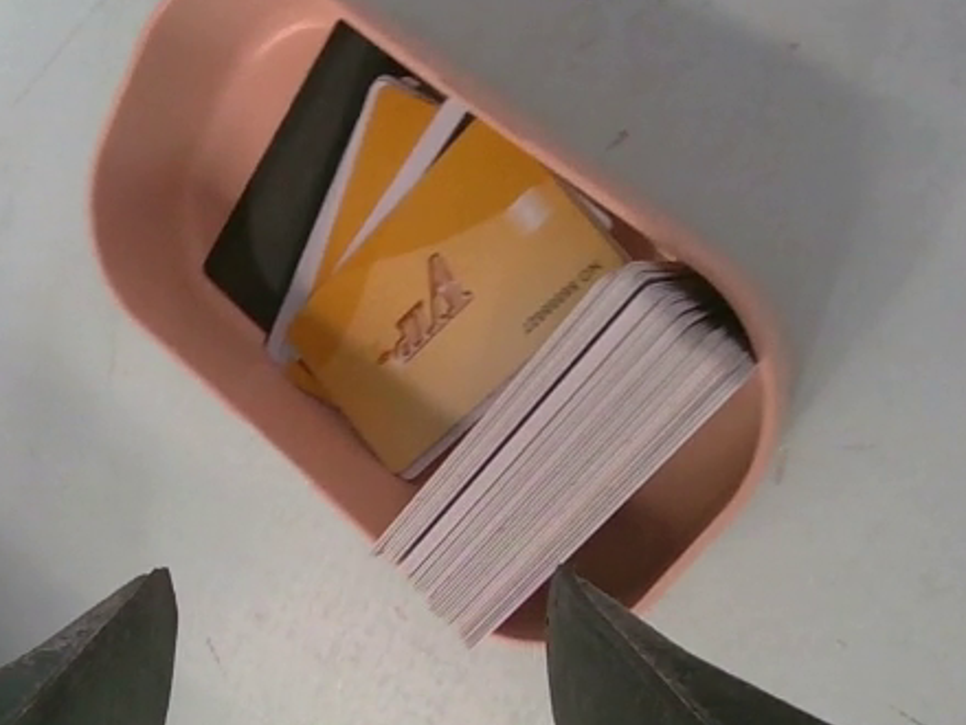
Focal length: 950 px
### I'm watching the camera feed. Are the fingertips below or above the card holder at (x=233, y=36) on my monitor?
In the picture, the fingertips are below the card holder at (x=233, y=36).

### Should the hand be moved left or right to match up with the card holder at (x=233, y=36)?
Confirmed: left.

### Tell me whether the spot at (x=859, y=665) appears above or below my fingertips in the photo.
In the photo, the spot at (x=859, y=665) is below the fingertips.

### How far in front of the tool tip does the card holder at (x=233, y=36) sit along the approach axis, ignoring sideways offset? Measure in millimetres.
Close to 180 millimetres.

